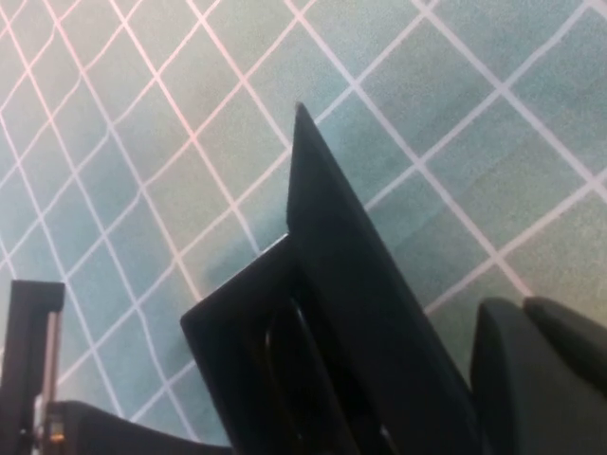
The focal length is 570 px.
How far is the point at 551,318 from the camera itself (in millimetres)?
106

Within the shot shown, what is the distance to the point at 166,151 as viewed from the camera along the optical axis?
0.363m

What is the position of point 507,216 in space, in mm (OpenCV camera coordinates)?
(84, -10, 236)

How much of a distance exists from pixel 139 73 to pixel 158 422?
0.746 ft

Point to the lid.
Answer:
(361, 276)

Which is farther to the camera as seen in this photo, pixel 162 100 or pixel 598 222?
pixel 162 100

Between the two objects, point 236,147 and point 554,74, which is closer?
point 554,74

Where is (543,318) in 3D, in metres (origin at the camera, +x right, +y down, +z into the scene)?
(0.044, 0.014, 0.106)

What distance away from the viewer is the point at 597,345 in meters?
0.095

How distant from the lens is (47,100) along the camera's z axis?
45.1cm

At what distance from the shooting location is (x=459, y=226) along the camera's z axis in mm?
247

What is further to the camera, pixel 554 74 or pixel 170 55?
pixel 170 55

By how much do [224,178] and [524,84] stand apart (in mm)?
166

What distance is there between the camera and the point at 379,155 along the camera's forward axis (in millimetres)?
275

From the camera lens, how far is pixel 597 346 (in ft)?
0.311

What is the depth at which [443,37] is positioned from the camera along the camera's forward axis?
26.8 centimetres

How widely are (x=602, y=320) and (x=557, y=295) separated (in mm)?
18

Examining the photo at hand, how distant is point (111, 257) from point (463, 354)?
0.238 metres
